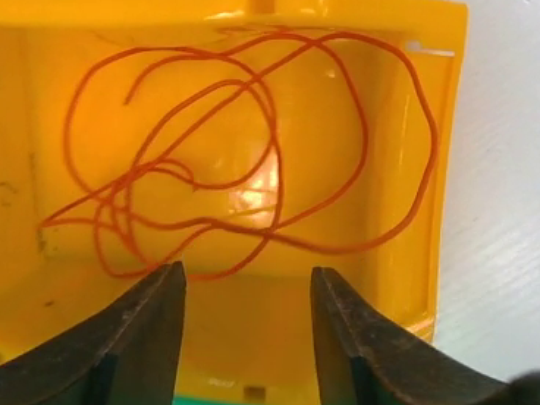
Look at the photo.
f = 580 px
Prompt: The point at (x=374, y=256) or the point at (x=115, y=65), which one's closer? Format: JSON
Response: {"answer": "point at (x=374, y=256)"}

Prompt: Checking: how far is the point at (x=492, y=113) from my camera right now in centimetres? Format: JSON
Response: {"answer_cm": 21.6}

Prompt: In this image, is the point at (x=278, y=97) over 15 cm away from the camera? Format: JSON
Response: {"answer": true}

Prompt: Camera distance of the point at (x=235, y=33) in centimetres? Format: JSON
Response: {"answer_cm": 22.4}

Prompt: Any idea how far the point at (x=206, y=116) is from the point at (x=374, y=256) in centimetres? Format: JSON
Response: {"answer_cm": 9.0}

Prompt: Give the depth of the point at (x=531, y=323) relative to the camera. Use centimetres. Format: JSON
Response: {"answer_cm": 23.3}

Prompt: How far does the camera sit from the point at (x=206, y=116) in centimetres? Format: JSON
Response: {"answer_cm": 23.5}

